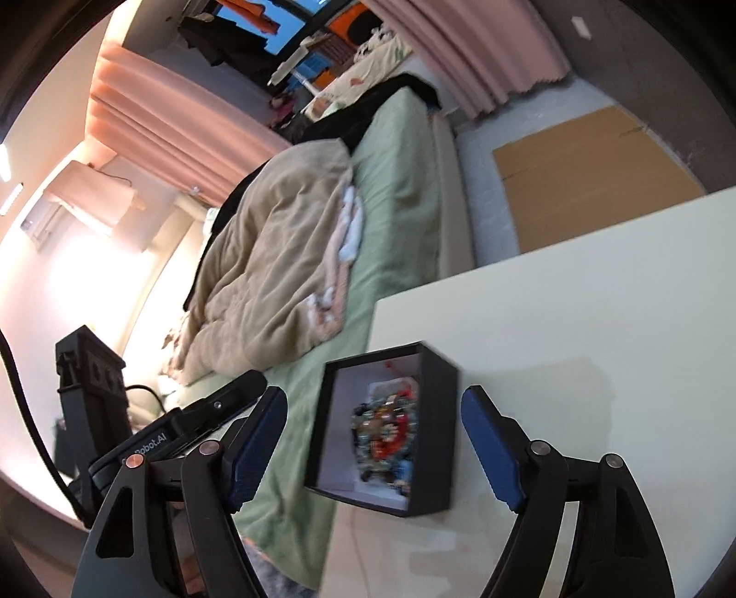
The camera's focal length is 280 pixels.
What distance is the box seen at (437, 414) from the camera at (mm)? 177
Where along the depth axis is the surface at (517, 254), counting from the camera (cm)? 73.7
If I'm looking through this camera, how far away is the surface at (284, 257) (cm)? 47.9
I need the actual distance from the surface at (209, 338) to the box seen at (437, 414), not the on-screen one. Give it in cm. 66.6
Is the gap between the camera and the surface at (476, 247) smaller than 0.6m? no
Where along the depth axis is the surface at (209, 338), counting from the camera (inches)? 25.7
